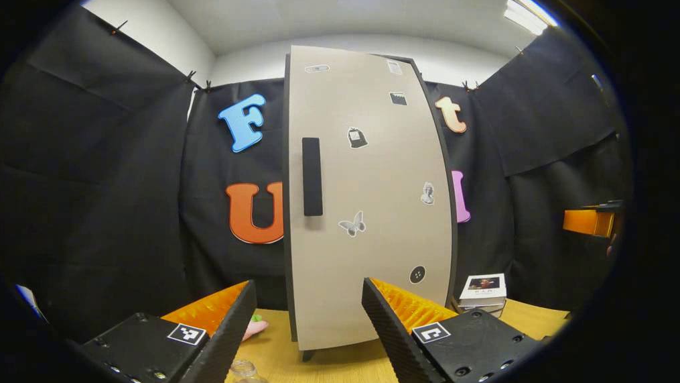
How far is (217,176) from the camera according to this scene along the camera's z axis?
2.592 ft

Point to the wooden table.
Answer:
(342,380)

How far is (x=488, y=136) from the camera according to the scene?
984 millimetres

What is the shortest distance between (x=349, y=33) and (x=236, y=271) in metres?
1.974

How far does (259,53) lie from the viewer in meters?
1.288

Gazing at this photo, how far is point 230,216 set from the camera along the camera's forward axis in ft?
2.480

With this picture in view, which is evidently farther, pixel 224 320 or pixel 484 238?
pixel 484 238

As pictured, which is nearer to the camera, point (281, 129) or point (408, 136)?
point (408, 136)

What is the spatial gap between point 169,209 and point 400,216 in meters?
0.852

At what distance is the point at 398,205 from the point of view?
0.405 meters

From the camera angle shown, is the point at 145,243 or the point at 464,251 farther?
the point at 464,251

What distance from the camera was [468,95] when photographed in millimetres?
1051

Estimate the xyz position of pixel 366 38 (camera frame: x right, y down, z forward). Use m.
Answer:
(0.258, -1.366, 1.292)

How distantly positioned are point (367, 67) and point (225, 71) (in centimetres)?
143.5

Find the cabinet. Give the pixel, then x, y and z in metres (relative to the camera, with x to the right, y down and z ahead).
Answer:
(369,199), at (0.055, 0.017, 0.394)

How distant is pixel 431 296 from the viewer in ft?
1.281

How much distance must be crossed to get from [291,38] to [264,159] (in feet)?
4.510

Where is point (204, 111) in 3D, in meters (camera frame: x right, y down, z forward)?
(-0.654, -0.451, 0.827)

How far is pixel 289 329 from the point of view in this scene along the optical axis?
0.544 metres
